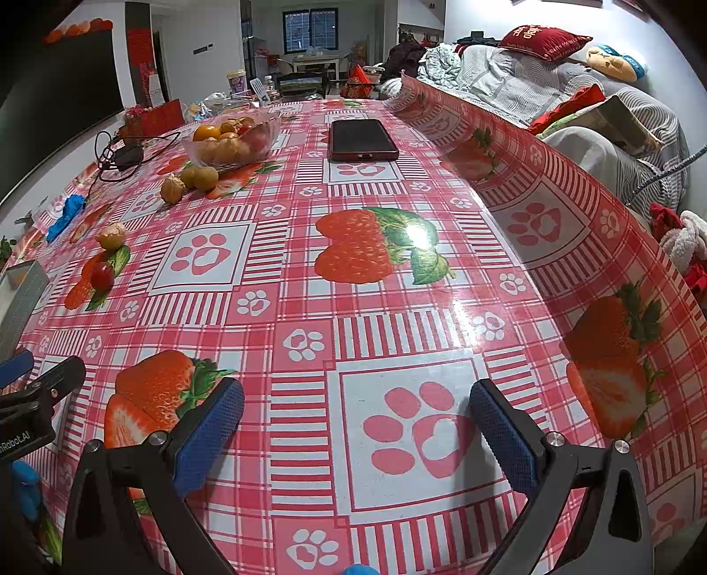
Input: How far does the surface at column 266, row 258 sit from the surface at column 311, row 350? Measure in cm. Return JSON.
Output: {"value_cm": 7.4}
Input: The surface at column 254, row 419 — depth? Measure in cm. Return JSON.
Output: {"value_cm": 10.4}
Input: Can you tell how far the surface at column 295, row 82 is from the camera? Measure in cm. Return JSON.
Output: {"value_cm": 72.9}
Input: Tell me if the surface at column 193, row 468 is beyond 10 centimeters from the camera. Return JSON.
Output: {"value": false}
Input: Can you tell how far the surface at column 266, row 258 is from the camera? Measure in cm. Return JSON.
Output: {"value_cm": 16.6}
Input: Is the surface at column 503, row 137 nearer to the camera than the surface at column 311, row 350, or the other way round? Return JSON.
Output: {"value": "surface at column 311, row 350"}
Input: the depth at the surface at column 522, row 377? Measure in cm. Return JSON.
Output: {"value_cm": 11.3}
